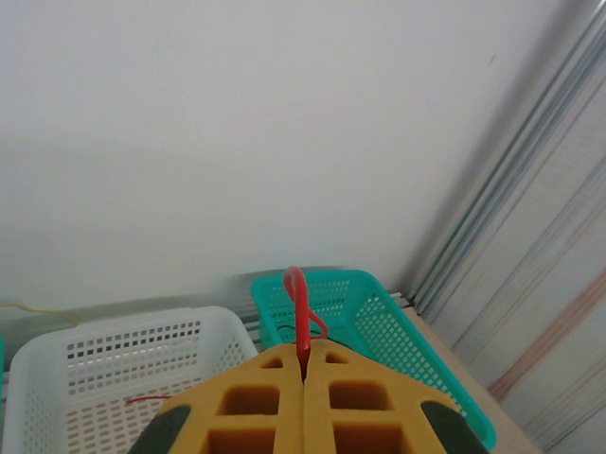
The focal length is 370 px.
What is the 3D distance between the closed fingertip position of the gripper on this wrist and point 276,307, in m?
0.581

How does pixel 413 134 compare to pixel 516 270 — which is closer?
pixel 413 134

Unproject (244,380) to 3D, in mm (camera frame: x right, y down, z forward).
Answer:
(-11, 31, 72)

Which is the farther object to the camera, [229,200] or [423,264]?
[423,264]

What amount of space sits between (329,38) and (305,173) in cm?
19.4

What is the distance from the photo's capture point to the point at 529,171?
69.4cm

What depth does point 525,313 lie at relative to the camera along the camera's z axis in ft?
2.338

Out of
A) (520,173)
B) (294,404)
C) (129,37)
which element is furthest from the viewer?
(520,173)

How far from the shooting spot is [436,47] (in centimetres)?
55.8

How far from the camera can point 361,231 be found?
0.736 metres

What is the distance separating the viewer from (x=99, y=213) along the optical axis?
0.466m

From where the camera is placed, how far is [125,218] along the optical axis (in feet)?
1.594

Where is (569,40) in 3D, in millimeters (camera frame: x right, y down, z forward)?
(462, -315, 624)

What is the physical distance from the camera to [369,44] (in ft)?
1.643

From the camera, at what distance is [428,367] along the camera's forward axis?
1.954 ft

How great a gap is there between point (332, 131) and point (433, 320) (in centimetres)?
56.5

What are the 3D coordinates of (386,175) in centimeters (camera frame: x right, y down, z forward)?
(16.0, -9.0, 67.5)

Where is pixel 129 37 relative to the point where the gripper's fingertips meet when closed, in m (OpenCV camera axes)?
(-0.173, -0.224, 0.275)

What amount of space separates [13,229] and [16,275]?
0.075m

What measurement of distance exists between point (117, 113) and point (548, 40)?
725 mm

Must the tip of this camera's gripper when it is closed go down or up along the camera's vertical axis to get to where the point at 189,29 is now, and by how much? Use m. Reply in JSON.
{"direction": "up", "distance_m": 0.242}

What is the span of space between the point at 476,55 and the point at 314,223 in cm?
39.1

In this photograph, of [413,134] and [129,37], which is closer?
[129,37]

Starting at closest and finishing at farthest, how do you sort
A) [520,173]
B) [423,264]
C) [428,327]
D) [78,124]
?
[78,124] < [520,173] < [428,327] < [423,264]

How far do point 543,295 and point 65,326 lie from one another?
32.23 inches

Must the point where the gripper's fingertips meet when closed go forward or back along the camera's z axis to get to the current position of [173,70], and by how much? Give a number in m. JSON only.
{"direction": "forward", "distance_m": 0.312}

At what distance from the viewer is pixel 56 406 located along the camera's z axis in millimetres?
443
